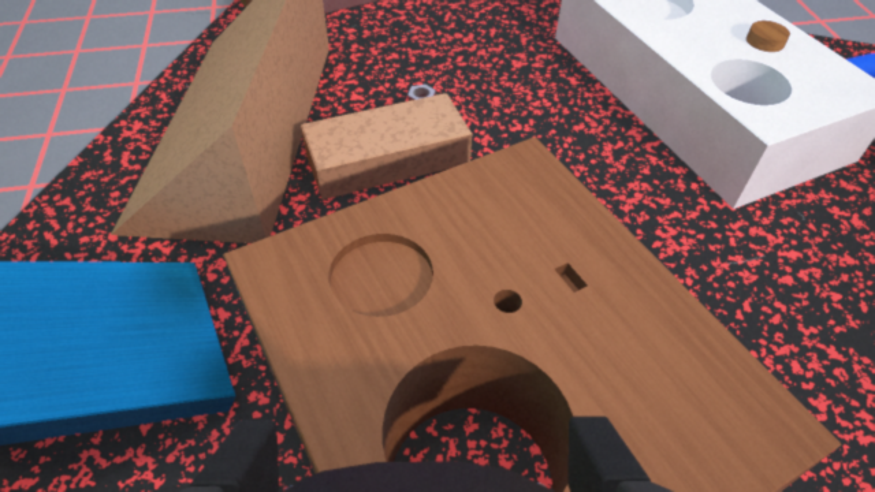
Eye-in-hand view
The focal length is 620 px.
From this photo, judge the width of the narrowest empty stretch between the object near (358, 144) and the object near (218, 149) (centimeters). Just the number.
0.5
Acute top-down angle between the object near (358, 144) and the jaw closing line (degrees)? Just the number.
20
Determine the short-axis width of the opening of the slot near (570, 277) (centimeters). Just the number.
0.6
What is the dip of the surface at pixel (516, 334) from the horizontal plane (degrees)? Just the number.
0
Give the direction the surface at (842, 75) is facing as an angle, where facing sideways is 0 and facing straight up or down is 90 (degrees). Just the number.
90
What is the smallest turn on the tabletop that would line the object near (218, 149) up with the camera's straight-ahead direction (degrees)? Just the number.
3
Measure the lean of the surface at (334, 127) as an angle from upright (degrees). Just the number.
90
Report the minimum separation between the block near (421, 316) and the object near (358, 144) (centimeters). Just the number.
3.7
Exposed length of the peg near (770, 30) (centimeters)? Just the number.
0.6
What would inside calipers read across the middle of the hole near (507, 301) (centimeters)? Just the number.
0.9
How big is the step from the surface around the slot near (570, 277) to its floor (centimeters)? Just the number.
0.6
